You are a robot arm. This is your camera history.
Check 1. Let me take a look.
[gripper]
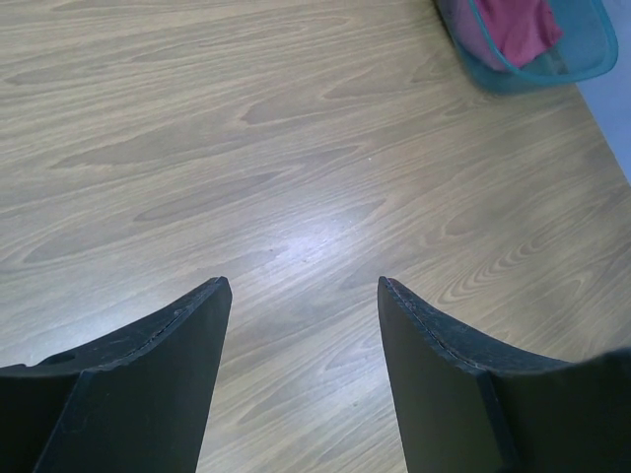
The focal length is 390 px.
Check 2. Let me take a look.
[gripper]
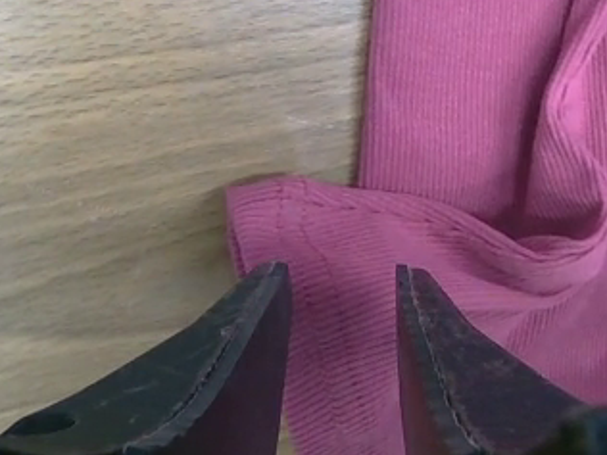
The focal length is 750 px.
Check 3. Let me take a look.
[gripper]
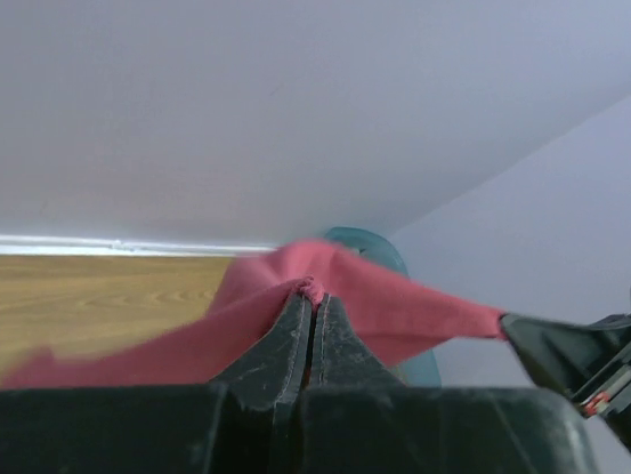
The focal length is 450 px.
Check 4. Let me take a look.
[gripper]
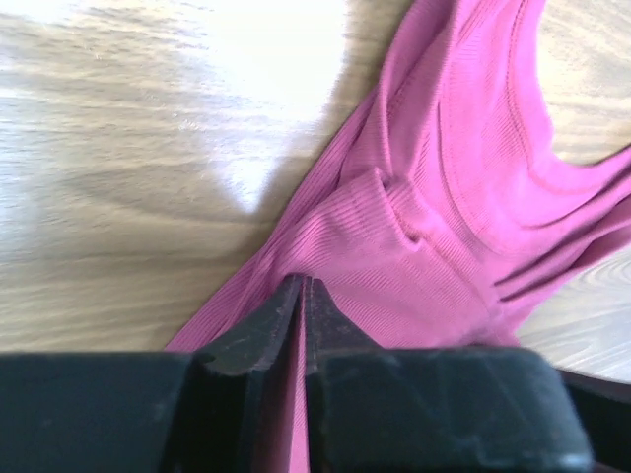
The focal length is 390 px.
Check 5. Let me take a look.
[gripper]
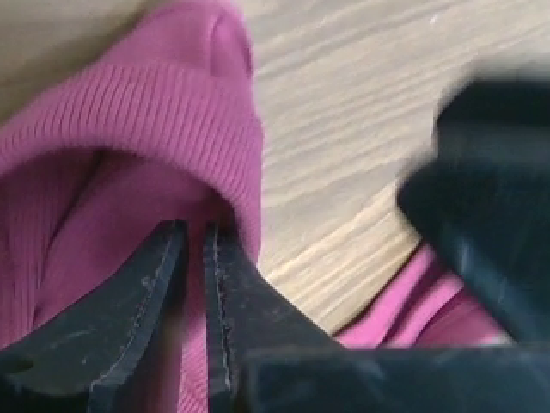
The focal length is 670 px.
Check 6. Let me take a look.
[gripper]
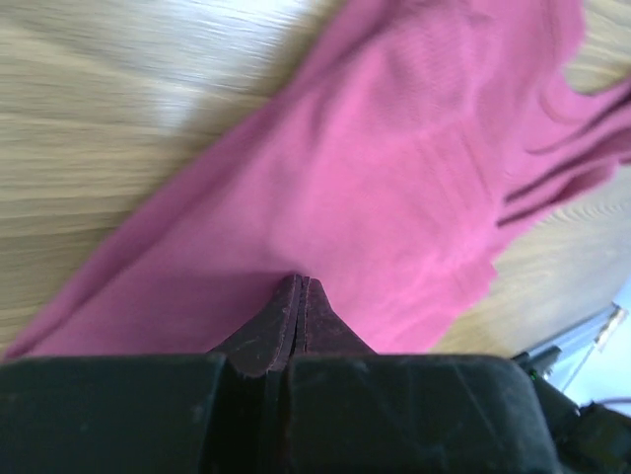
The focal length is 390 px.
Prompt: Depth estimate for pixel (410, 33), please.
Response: Roughly 126 mm from the viewpoint.

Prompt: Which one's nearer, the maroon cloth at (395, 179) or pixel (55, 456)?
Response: That would be pixel (55, 456).

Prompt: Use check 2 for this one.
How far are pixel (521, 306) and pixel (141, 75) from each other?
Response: They're about 104 mm apart.

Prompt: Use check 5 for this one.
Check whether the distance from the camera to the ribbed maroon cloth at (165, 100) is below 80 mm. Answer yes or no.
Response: No

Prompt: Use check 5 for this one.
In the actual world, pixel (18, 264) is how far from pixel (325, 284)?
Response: 132 mm or so.

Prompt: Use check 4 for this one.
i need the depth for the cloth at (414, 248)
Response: Somewhere near 167 mm.

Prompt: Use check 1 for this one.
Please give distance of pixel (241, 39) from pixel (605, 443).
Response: About 498 mm, straight-line.

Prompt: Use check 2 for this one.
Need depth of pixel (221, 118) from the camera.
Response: It's roughly 173 mm from the lens.

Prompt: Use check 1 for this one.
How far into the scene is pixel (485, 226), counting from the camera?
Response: 498 mm from the camera.

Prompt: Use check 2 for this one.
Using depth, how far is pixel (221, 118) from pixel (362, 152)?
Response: ~36 mm

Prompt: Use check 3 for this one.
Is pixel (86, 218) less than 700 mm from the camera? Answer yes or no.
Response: Yes

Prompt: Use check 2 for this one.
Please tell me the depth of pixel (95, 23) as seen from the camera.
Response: The depth is 158 mm.

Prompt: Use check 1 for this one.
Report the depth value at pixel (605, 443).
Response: 38 mm, roughly.

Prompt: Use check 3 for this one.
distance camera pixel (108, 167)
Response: It's about 464 mm away.

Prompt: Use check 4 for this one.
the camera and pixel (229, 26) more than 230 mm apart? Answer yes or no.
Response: No

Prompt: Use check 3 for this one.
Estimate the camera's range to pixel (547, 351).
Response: It's 345 mm away.

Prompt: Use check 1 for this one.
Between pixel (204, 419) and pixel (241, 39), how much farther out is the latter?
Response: That's about 329 mm.

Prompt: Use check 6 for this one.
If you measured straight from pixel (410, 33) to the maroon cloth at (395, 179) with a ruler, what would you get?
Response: Roughly 54 mm.

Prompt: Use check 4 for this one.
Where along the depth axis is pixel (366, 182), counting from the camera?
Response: About 146 mm from the camera.

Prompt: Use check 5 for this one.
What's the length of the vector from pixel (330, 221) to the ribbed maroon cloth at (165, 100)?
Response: Looks like 128 mm.

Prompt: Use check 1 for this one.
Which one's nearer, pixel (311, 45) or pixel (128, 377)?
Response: The closer one is pixel (128, 377).

